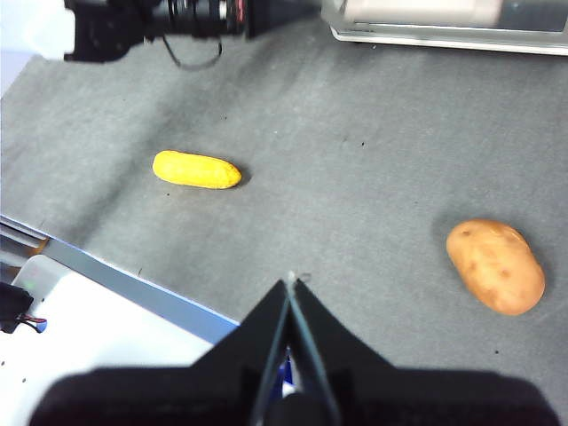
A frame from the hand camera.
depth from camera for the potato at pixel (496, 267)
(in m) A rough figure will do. about 0.34 m
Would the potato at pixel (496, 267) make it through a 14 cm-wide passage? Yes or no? yes
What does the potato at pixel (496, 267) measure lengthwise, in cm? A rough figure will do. about 9 cm
